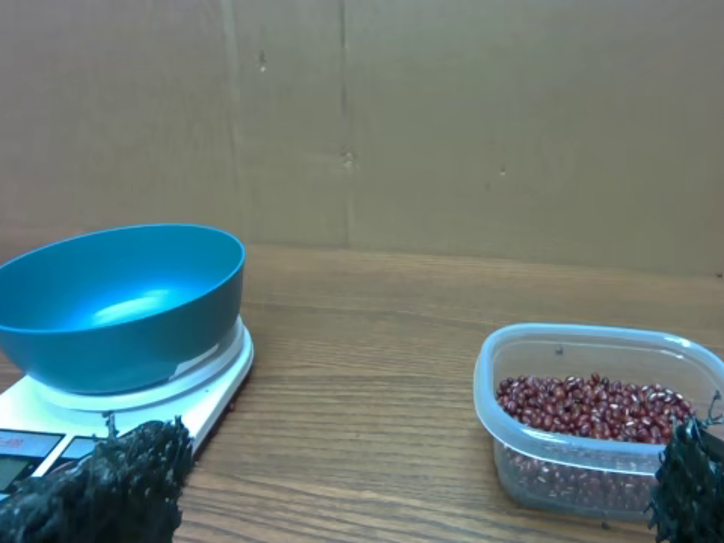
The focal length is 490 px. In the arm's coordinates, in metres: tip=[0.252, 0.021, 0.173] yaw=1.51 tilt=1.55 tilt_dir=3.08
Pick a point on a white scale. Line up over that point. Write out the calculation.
White scale: at (35, 430)
Where the gripper would land: below the picture
Gap right in the picture ~ -0.247 m
Gap up in the picture ~ 0.163 m
Picture right, in the arm's axes = (cos(yaw), sin(yaw)) = (cos(1.51), sin(1.51)) = (0.061, 0.998)
Picture up, in the arm's axes = (-sin(yaw), cos(yaw)) = (-0.998, 0.061)
Move = gap right * picture right + gap up * picture up = -0.247 * (0.061, 0.998) + 0.163 * (-0.998, 0.061) = (-0.178, -0.237) m
Target = tip + move = (0.252, 0.021) + (-0.178, -0.237) = (0.074, -0.216) m
Length of the move = sqrt((-0.178)**2 + (-0.237)**2) = 0.296 m
Lined up to begin with (within 0.02 m)? 0.296 >= 0.02, so no
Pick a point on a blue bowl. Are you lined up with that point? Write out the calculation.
Blue bowl: at (109, 306)
Where the gripper would land: below the picture
Gap right in the picture ~ -0.260 m
Gap up in the picture ~ 0.276 m
Picture right, in the arm's axes = (cos(yaw), sin(yaw)) = (cos(1.51), sin(1.51)) = (0.061, 0.998)
Picture up, in the arm's axes = (-sin(yaw), cos(yaw)) = (-0.998, 0.061)
Move = gap right * picture right + gap up * picture up = -0.260 * (0.061, 0.998) + 0.276 * (-0.998, 0.061) = (-0.291, -0.243) m
Target = tip + move = (0.252, 0.021) + (-0.291, -0.243) = (-0.039, -0.222) m
Length of the move = sqrt((-0.291)**2 + (-0.243)**2) = 0.379 m
Lined up (within 0.02 m)? 0.379 >= 0.02, so no
